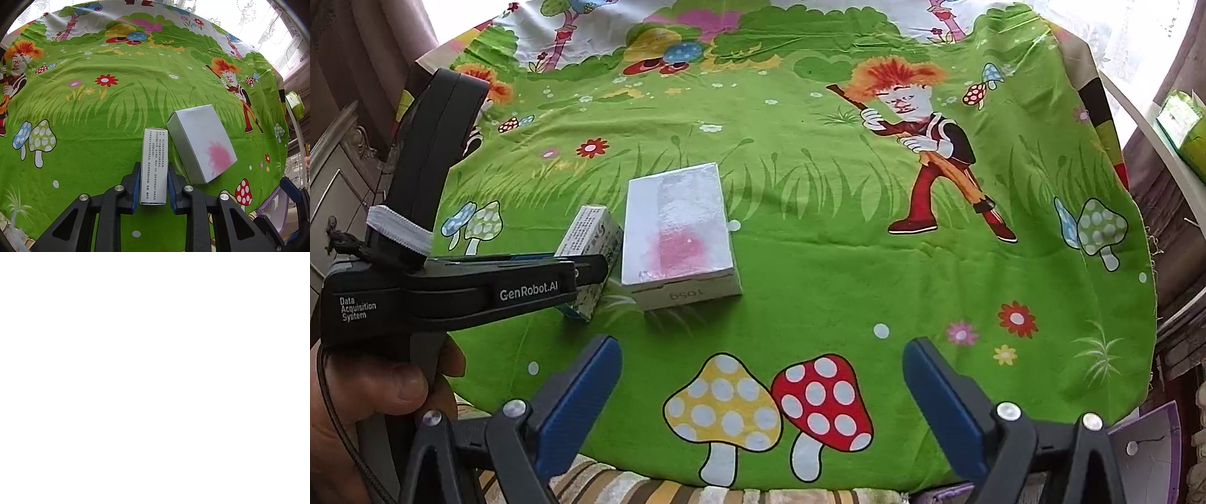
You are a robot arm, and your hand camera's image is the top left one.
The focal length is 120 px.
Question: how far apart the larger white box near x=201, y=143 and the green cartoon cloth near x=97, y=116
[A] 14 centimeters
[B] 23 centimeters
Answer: A

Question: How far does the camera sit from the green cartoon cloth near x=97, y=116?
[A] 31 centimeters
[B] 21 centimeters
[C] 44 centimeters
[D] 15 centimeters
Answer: D

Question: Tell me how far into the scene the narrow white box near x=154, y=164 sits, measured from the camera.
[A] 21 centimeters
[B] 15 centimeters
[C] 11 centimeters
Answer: C

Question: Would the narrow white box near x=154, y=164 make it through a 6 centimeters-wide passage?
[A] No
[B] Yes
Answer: B

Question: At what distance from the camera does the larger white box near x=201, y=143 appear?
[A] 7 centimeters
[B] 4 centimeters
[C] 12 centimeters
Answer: C

